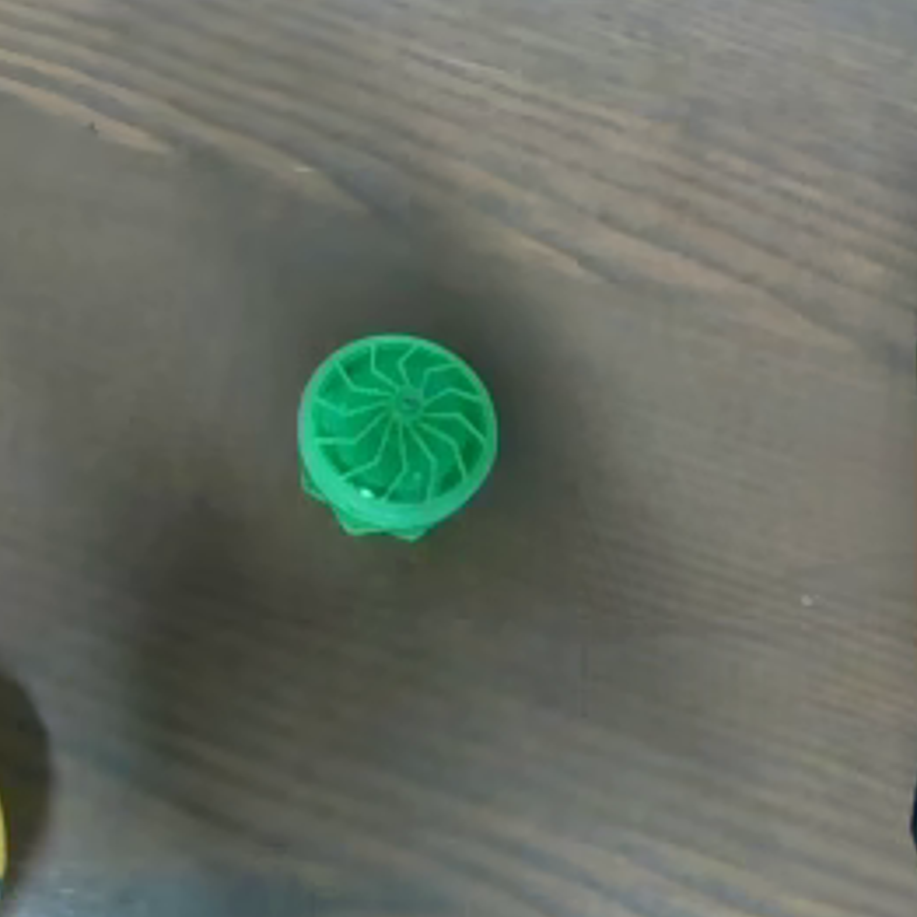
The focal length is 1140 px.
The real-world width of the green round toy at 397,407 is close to 0.05 meters.
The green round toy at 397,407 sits 0.30 meters from the camera.
